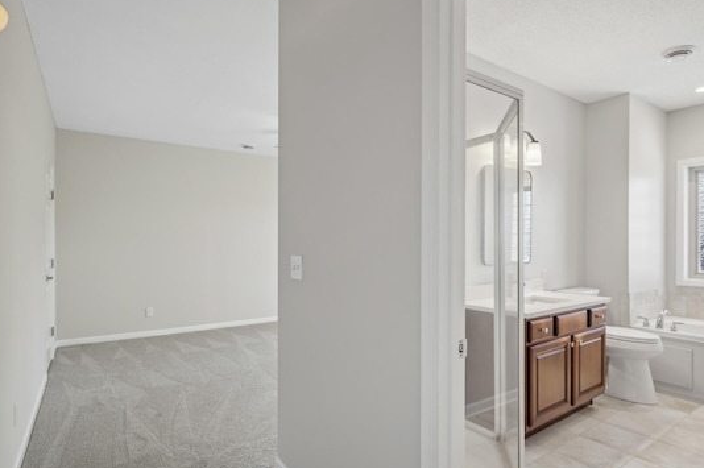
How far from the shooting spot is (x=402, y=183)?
59.9 inches

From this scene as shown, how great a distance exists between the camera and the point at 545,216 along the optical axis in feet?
12.9

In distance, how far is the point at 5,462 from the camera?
6.99 feet

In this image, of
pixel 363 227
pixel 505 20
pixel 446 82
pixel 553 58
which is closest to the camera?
pixel 446 82

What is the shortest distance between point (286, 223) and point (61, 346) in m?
4.50

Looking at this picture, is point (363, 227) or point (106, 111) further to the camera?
point (106, 111)

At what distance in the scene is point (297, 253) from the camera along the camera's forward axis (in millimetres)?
2212

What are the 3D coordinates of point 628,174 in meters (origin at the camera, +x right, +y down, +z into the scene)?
(2.62, -0.56, 4.00)

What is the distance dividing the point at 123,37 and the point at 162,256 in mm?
3538

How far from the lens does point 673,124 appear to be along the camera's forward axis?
4428mm

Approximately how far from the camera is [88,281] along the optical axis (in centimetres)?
547

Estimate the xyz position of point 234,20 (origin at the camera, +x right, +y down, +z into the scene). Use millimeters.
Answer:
(-727, -1321, 2724)

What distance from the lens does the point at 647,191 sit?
4207 millimetres

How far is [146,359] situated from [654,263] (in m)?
5.40

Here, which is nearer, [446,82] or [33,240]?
[446,82]

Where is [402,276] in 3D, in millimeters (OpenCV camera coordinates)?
(181, 150, 1521)

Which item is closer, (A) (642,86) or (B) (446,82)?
(B) (446,82)

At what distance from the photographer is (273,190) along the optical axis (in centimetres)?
690

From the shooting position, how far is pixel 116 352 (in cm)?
501

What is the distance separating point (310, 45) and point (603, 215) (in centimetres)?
347

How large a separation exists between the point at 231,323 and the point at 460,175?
5.68 metres

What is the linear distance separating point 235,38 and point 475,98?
6.11 feet

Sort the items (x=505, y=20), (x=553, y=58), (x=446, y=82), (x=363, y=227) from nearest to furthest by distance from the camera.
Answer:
1. (x=446, y=82)
2. (x=363, y=227)
3. (x=505, y=20)
4. (x=553, y=58)
